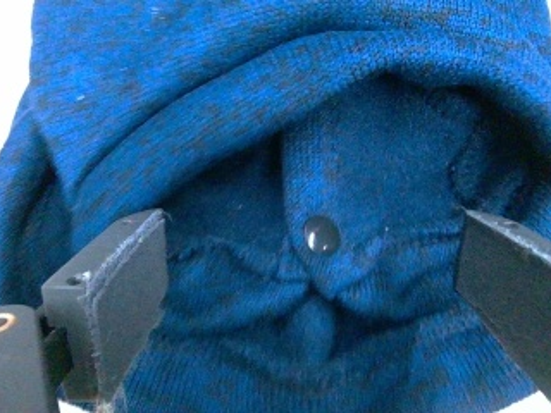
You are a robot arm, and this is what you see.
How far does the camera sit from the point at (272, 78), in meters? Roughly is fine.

0.09 m

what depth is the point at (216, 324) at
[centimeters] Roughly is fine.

10 cm

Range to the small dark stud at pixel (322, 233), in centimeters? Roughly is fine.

10 cm

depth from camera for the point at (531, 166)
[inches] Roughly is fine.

4 in

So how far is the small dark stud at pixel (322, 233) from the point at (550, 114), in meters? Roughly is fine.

0.06 m

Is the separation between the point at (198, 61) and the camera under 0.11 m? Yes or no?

yes

